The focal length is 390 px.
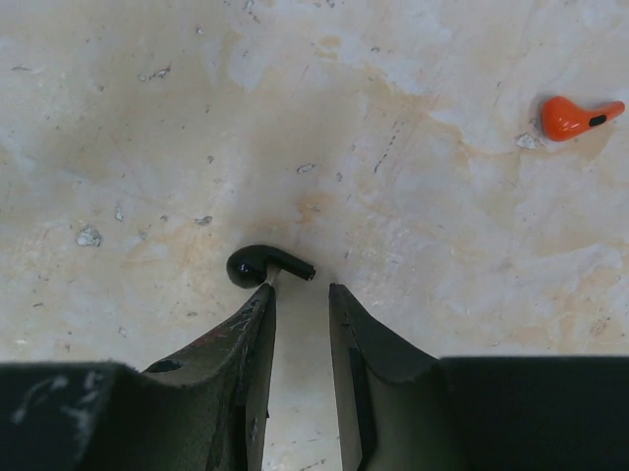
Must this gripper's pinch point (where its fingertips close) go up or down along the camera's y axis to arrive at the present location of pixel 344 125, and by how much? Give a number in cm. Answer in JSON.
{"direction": "up", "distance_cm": 6.2}

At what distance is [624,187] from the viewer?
6.04 inches

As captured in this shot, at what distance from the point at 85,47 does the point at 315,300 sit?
123 mm

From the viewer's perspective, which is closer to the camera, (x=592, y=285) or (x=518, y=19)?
(x=518, y=19)

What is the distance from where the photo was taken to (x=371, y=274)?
153 millimetres

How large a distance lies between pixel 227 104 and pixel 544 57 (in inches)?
4.68

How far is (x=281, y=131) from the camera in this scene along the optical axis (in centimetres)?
14.1

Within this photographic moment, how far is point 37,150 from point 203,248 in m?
0.068

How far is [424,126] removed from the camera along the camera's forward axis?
0.144 metres

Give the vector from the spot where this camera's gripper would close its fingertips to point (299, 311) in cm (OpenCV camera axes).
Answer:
(-0.2, 0.9, 0.5)

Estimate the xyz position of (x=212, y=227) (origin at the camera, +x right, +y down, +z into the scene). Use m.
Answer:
(-0.038, -0.004, 0.146)

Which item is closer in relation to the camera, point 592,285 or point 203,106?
point 203,106

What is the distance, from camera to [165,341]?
153 millimetres

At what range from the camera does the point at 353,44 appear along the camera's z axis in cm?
13.7

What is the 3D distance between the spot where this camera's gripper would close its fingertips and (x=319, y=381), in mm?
41

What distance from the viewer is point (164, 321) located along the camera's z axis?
0.151 meters

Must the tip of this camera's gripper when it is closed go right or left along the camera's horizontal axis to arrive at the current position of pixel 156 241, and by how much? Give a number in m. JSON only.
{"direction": "left", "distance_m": 0.056}

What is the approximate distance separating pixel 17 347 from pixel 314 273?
12.0cm

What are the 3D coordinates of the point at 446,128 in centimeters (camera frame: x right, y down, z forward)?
(5.0, -4.2, 14.4)

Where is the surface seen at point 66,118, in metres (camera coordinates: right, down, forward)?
(-0.088, -0.043, 0.135)

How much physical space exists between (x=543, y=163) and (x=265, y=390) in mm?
133

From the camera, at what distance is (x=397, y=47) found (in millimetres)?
138

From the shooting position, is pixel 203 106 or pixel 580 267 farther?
pixel 580 267

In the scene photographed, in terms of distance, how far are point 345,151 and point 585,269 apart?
11.2 centimetres

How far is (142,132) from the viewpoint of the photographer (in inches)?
5.43
